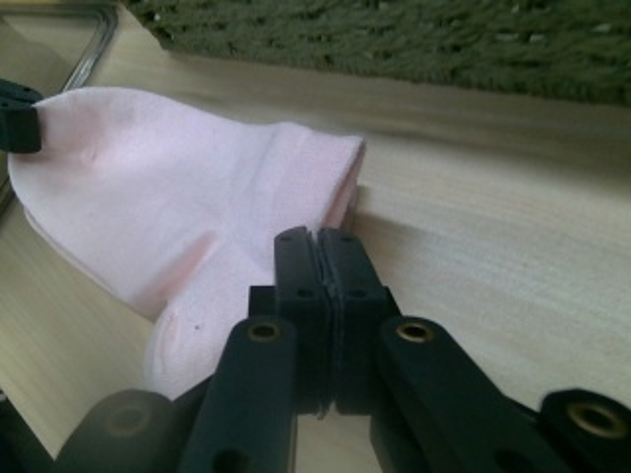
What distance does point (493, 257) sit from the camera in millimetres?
132

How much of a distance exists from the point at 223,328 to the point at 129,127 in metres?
0.11

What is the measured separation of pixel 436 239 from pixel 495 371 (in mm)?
42

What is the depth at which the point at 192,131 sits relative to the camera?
0.18 meters

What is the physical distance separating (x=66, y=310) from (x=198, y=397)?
175mm

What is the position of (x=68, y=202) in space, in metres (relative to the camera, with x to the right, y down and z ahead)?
(-0.110, -0.015, 0.180)

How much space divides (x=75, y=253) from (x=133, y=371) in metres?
0.06

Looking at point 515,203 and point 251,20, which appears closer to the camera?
point 515,203

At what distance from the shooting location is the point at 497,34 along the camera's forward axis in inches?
5.00

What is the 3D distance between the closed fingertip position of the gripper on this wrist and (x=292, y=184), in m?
0.04

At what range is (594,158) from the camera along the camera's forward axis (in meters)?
0.13

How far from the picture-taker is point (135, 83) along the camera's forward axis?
242mm

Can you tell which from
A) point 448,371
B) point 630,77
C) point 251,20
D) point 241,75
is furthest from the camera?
point 241,75

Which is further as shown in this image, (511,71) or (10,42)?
(10,42)

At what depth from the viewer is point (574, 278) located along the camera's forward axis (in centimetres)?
12.2

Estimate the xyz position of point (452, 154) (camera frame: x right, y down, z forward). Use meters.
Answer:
(0.045, -0.027, 0.148)

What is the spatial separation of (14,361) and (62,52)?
220 millimetres

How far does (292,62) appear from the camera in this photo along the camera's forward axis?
18.8 cm

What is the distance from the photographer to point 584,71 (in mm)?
126

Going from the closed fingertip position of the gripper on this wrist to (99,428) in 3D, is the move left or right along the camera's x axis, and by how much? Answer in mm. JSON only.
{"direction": "left", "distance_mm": 25}

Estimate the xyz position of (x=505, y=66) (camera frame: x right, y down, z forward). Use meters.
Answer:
(0.058, -0.052, 0.137)

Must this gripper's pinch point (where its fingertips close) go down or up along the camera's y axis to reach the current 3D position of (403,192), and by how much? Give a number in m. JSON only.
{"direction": "up", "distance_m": 0.021}

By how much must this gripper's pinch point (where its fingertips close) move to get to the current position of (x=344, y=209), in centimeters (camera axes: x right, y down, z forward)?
(1.0, -1.4, 2.0)

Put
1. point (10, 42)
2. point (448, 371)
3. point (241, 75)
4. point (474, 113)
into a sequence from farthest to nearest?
point (10, 42)
point (241, 75)
point (474, 113)
point (448, 371)

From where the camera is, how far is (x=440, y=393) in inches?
2.31

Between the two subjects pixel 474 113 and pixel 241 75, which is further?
pixel 241 75
